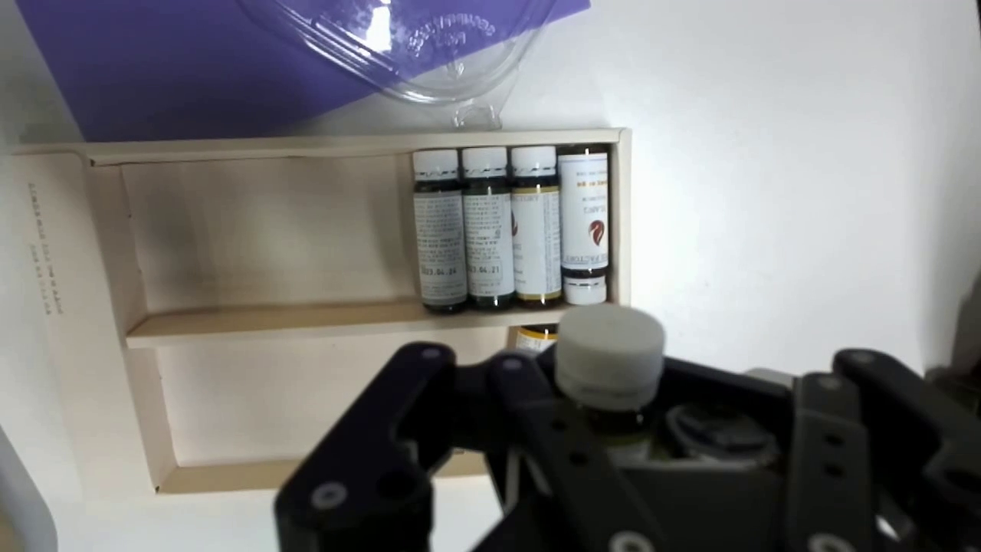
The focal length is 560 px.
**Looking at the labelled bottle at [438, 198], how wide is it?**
Approximately 23 millimeters.

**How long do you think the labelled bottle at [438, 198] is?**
It's about 80 millimeters long.

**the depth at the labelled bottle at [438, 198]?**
It's roughly 272 millimeters from the lens.

